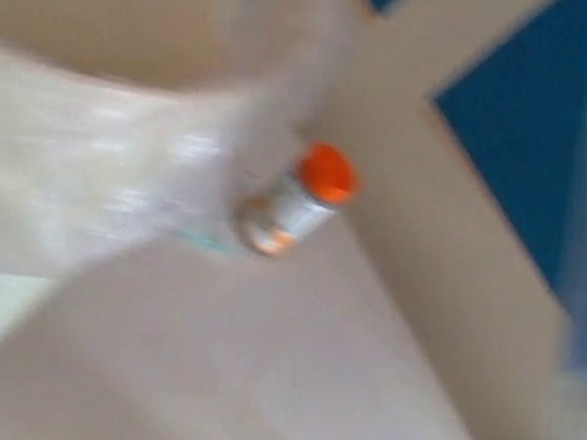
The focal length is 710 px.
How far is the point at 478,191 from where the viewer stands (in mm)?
776

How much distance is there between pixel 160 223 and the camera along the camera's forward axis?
0.211 meters

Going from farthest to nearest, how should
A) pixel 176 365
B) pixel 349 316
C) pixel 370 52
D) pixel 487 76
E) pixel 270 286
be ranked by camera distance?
pixel 370 52 > pixel 487 76 > pixel 349 316 > pixel 270 286 > pixel 176 365

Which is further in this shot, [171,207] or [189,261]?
[189,261]

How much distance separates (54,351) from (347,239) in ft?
1.302

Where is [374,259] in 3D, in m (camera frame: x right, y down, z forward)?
(0.090, 0.046, 0.813)

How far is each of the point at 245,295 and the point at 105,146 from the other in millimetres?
454

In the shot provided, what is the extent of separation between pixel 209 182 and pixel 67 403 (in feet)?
0.936

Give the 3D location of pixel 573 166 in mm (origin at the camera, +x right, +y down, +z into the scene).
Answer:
(268, -49, 719)

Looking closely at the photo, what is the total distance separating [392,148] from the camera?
831 millimetres

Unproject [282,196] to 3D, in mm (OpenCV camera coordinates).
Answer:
(-10, -19, 625)

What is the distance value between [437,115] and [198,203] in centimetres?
61.3

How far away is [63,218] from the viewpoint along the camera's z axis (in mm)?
171

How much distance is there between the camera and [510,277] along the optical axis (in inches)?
29.87

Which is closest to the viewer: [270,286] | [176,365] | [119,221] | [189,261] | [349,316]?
[119,221]

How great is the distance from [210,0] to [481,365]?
22.48 inches

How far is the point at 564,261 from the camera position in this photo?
0.728 meters

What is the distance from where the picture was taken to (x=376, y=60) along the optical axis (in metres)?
0.838

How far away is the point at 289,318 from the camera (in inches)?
25.23

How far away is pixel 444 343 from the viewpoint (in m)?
0.803

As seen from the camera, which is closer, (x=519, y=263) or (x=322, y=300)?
(x=322, y=300)

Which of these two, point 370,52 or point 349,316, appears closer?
point 349,316

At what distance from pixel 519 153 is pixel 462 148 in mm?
61
